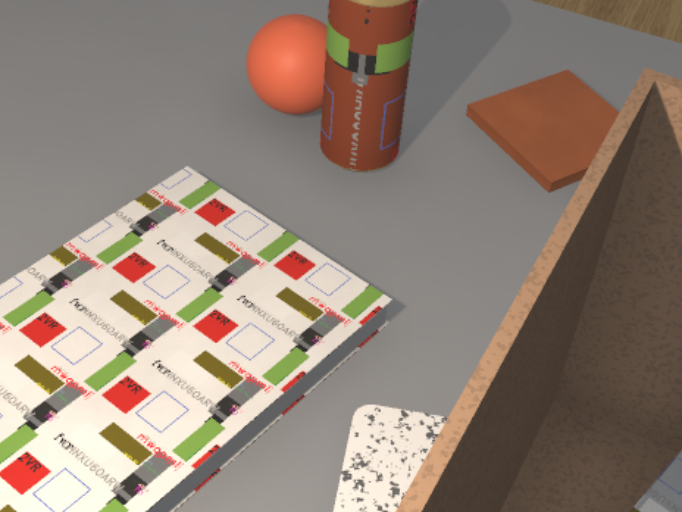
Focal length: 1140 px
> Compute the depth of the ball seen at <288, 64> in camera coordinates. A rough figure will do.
roughly 0.74 m
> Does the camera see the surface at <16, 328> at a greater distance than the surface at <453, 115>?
nope
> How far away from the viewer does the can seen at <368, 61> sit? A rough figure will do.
roughly 0.69 m
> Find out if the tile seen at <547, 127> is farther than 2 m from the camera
nope
